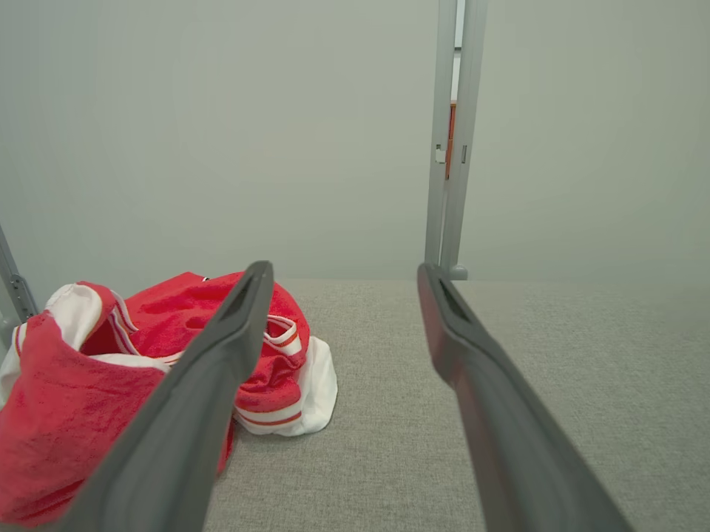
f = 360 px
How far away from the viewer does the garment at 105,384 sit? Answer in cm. Approx. 18.0 centimeters
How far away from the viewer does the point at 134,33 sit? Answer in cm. Approx. 61.3 centimeters
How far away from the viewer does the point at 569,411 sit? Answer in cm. Approx. 27.9 centimeters
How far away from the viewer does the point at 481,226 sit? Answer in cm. Approx. 77.9 centimeters
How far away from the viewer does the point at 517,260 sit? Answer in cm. Approx. 81.0 centimeters
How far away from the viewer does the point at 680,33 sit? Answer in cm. Approx. 62.0 centimeters
